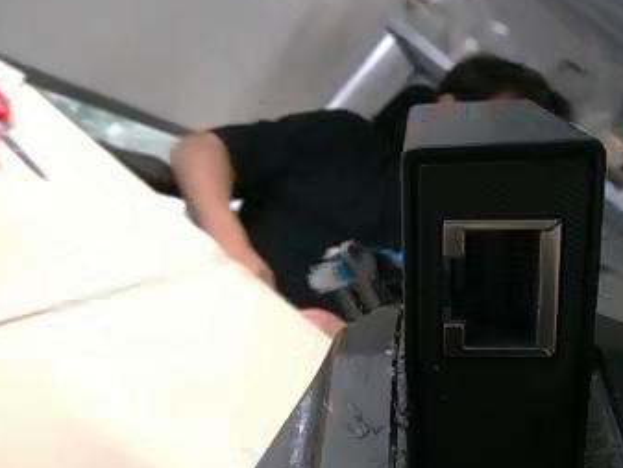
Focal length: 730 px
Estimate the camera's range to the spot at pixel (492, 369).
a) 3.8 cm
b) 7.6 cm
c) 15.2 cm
b

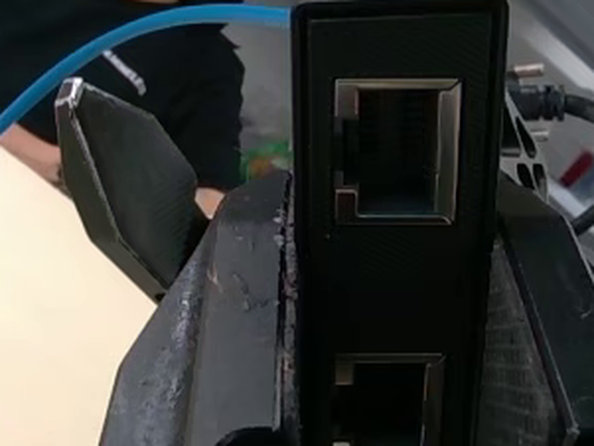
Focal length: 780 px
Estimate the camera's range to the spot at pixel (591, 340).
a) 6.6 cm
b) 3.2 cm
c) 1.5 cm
a

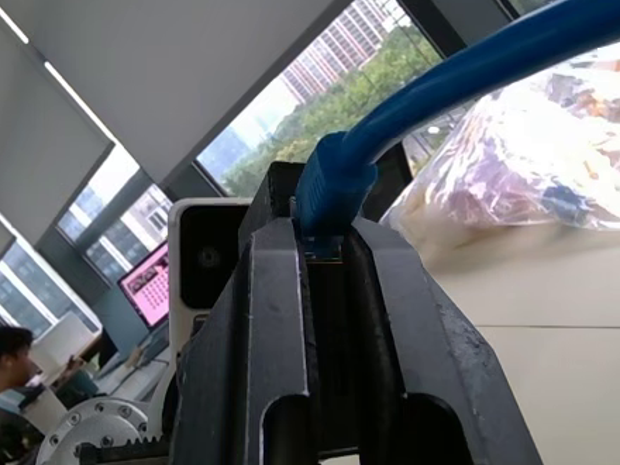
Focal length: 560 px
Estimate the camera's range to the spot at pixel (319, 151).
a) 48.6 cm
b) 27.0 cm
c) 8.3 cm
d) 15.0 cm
c

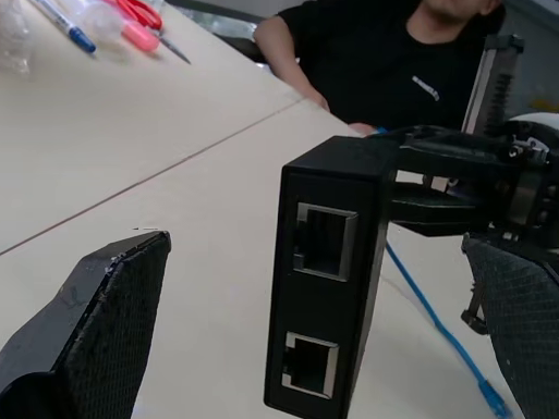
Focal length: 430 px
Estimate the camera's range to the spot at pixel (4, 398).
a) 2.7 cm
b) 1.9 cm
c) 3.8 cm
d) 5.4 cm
d

